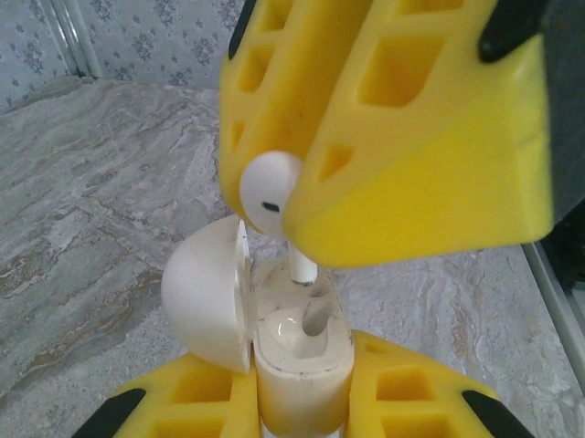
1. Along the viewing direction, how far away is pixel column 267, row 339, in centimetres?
6.9
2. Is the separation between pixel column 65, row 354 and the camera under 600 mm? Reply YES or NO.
YES
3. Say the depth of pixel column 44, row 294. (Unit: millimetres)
309
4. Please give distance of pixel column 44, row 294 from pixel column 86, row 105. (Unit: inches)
14.0
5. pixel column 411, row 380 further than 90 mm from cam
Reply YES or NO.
NO
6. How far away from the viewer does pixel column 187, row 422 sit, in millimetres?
57
